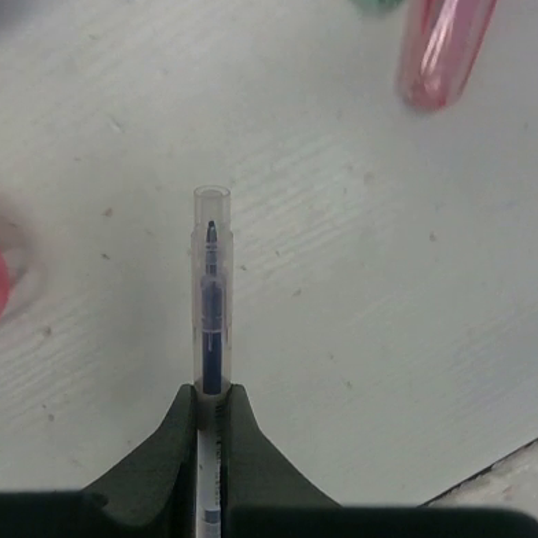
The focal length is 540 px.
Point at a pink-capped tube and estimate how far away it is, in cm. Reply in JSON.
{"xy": [446, 26], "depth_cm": 17.2}
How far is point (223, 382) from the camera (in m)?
0.14
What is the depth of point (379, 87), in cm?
18.6
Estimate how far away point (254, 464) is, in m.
0.09
